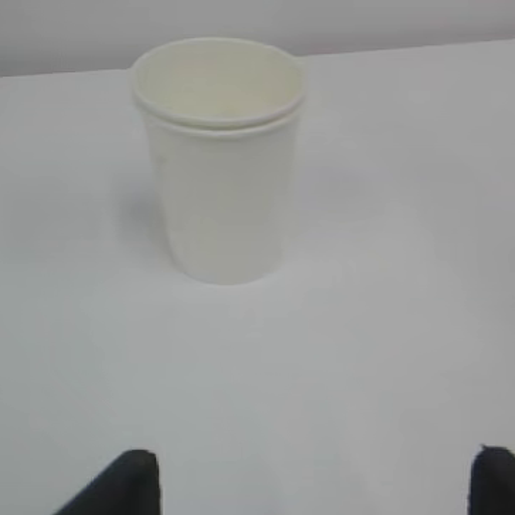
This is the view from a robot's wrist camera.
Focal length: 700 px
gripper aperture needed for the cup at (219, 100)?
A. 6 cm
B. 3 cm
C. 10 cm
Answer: A. 6 cm
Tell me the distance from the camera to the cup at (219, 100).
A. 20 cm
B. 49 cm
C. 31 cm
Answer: C. 31 cm
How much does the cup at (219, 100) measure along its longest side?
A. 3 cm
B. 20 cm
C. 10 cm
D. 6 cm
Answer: C. 10 cm
